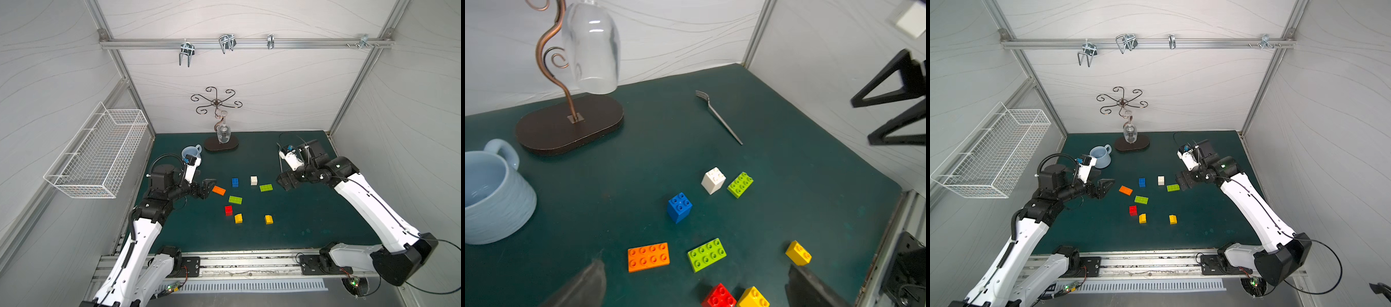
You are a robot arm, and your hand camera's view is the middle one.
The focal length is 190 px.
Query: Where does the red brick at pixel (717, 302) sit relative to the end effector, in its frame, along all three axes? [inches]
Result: 1.1 inches right / 7.4 inches down / 3.8 inches forward
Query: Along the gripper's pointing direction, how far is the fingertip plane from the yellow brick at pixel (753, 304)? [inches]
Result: 4.3 inches
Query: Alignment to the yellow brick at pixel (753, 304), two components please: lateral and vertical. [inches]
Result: 3.3 inches right / 8.4 inches down
